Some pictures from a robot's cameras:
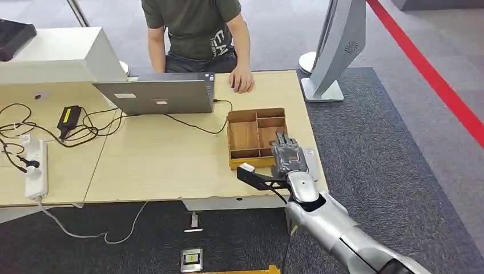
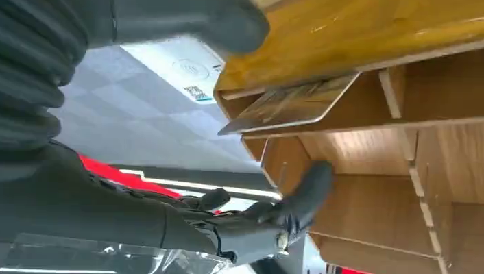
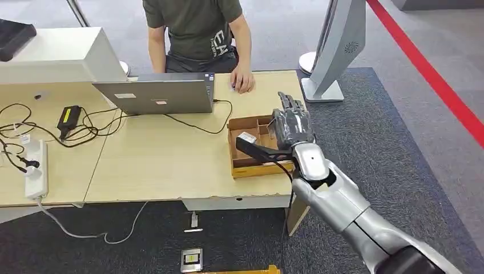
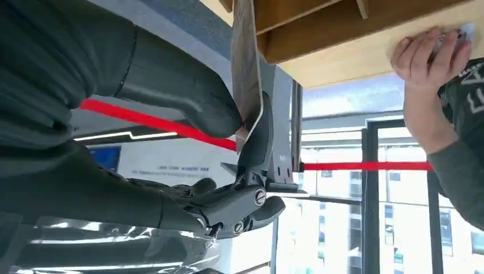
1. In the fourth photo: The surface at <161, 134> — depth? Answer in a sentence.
The surface at <161, 134> has a depth from the camera of 4.241 meters.
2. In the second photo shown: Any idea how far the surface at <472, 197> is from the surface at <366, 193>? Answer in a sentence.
The Euclidean distance from the surface at <472, 197> to the surface at <366, 193> measures 0.068 meters.
